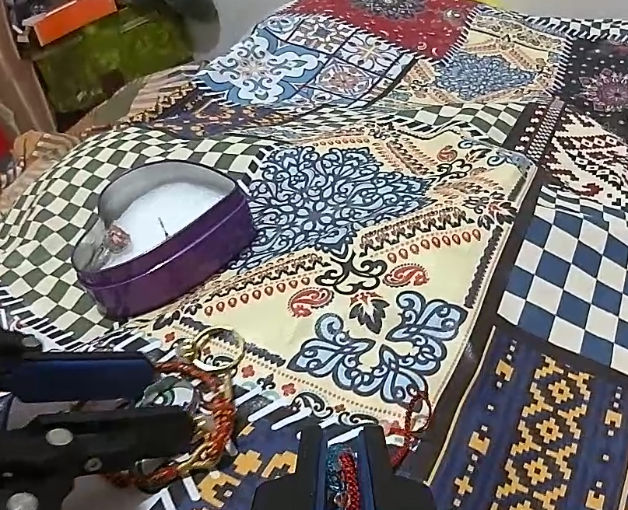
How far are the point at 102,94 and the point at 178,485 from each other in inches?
65.35

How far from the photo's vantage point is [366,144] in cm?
32.0

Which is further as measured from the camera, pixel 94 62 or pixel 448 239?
pixel 94 62

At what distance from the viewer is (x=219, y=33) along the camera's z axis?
65.92 inches

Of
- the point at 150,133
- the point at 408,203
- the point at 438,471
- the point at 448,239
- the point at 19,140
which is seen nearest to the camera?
the point at 438,471

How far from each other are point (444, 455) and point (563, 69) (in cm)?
57.0

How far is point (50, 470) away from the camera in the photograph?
10.1cm

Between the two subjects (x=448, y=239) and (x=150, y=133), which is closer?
(x=448, y=239)

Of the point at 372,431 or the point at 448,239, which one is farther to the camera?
the point at 448,239

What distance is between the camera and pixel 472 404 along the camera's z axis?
15.5 cm

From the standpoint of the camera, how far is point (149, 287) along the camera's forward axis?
23.6 cm

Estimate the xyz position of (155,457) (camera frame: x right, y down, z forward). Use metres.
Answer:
(-0.052, 0.064, 0.139)

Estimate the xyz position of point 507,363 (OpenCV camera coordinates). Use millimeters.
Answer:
(74, 40, 170)

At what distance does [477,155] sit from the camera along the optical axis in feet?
0.915

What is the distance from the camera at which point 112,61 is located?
1.434 meters

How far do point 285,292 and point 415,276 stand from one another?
0.173 feet

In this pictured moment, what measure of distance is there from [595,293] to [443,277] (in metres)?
0.075

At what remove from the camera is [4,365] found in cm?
13.4

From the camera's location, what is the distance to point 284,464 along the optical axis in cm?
13.5

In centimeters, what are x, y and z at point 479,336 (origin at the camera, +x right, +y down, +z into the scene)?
(6.3, 3.0, 17.4)

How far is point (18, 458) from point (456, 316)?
0.155 m

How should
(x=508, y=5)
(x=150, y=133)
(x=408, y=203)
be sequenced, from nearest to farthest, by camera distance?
1. (x=408, y=203)
2. (x=150, y=133)
3. (x=508, y=5)

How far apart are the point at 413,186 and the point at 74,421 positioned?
0.219 metres
